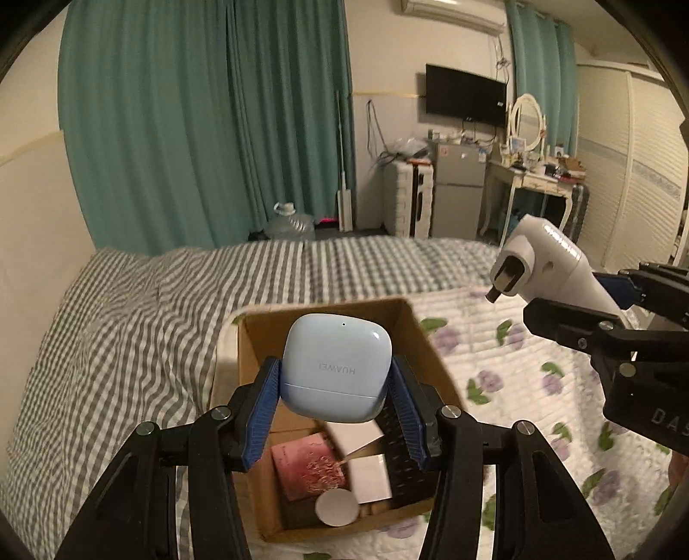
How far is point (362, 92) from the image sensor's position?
1588mm

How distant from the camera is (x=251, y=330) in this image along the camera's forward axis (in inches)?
11.07

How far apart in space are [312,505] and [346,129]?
2.196 m

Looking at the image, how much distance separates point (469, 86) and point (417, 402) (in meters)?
2.345

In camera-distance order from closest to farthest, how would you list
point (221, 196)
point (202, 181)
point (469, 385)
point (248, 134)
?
1. point (469, 385)
2. point (202, 181)
3. point (221, 196)
4. point (248, 134)

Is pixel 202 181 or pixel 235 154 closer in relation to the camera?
pixel 202 181

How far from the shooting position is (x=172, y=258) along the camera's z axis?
0.552m

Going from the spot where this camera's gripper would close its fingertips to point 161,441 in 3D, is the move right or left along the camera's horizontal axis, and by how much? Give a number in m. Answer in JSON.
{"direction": "left", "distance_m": 0.052}

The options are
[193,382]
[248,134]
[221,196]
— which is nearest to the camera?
[193,382]

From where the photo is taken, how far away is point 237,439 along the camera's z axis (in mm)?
65

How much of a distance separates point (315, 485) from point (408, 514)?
0.377ft

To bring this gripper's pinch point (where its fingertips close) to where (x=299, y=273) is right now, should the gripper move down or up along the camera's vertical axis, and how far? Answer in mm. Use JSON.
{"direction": "up", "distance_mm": 75}

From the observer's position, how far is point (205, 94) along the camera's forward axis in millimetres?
1178

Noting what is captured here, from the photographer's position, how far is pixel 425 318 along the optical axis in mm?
383

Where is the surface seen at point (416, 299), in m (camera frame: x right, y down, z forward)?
(0.130, 0.007, 0.402)

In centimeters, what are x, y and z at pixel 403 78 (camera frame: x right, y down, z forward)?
(53.6, -165.7, 147.7)

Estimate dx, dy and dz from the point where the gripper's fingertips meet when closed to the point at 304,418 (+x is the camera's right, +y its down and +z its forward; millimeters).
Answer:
(-34, 112, 158)

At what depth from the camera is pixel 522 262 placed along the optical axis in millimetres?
95

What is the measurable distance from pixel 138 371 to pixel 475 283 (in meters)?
0.569

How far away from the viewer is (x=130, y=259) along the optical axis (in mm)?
630

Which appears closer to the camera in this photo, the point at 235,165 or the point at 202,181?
the point at 202,181

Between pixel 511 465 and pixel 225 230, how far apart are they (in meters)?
1.882

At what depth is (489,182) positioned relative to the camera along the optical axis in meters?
1.783

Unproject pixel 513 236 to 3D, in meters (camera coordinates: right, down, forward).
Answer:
(0.087, -0.028, 0.104)

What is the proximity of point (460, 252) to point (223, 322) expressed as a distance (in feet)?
1.553

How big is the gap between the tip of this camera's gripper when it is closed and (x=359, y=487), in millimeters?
185

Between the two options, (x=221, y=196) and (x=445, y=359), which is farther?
(x=221, y=196)
